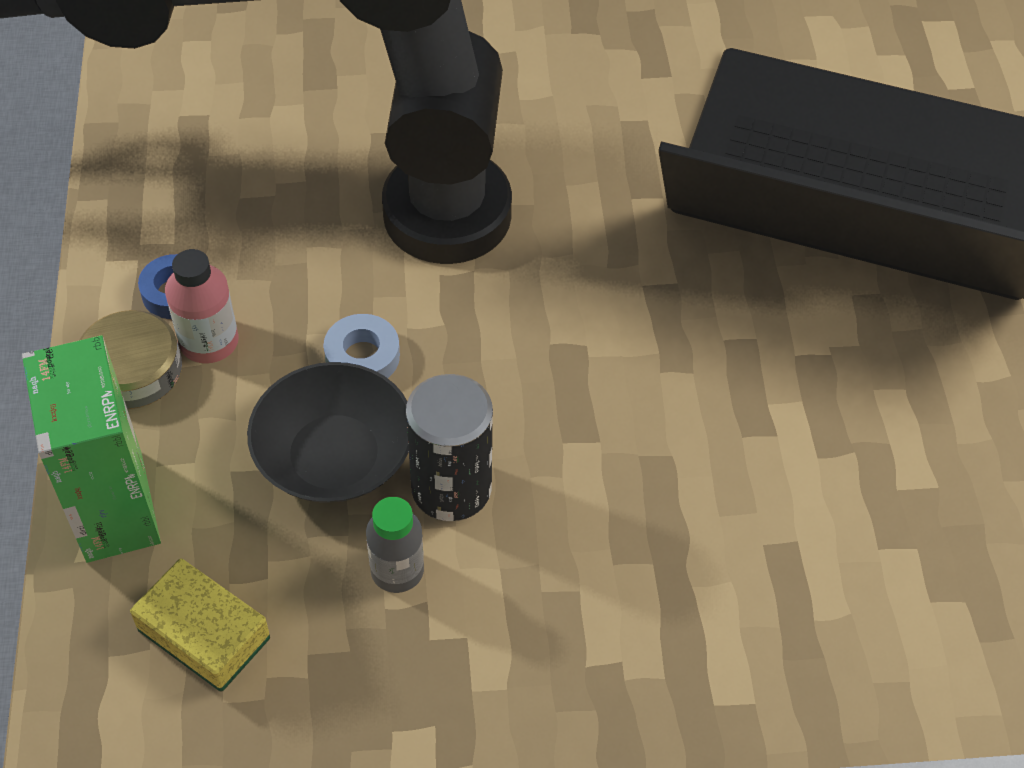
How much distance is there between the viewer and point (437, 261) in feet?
4.593

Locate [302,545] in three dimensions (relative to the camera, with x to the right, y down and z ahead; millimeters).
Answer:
(-168, 130, 1238)

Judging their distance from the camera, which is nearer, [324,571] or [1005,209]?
[324,571]

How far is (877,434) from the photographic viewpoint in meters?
1.309

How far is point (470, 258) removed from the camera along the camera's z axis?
1.402 metres

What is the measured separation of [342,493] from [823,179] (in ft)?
1.827

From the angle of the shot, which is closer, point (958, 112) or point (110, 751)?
point (110, 751)

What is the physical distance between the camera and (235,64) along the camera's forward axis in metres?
1.550

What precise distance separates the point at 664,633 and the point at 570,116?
56.1cm

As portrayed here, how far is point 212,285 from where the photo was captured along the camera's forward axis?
1.278 meters

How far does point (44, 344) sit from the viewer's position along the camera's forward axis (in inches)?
95.10

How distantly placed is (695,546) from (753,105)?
0.495 meters

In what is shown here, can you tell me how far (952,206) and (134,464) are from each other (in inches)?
30.98

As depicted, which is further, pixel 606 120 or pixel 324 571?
pixel 606 120

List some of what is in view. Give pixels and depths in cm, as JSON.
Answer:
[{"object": "bowl", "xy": [329, 432], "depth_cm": 129.5}]

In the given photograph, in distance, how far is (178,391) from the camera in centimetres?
132.1

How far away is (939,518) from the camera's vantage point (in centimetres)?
126.3

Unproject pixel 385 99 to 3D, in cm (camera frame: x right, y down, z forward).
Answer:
(-12.5, -28.2, 152.6)
